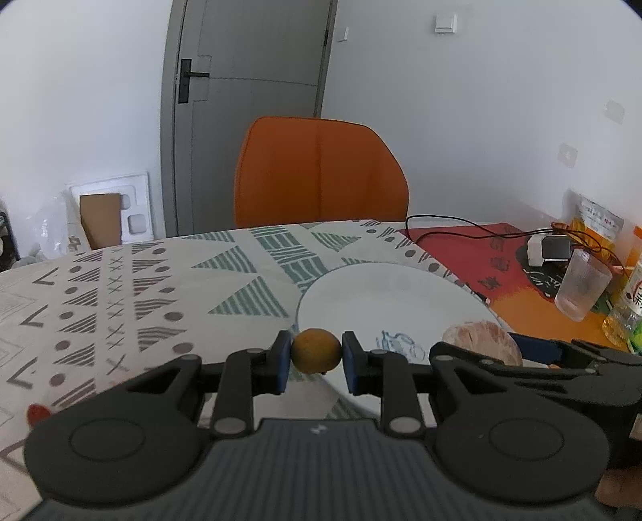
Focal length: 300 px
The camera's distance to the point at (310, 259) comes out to 38 centimeters.
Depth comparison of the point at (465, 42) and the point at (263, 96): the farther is the point at (263, 96).
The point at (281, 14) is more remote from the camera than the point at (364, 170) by 37 centimeters.
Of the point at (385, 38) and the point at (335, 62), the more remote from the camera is the point at (335, 62).
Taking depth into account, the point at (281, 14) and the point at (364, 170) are 118 centimeters apart.
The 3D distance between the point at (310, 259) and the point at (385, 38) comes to 120 centimeters.
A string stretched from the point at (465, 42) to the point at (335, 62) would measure 85 centimeters.
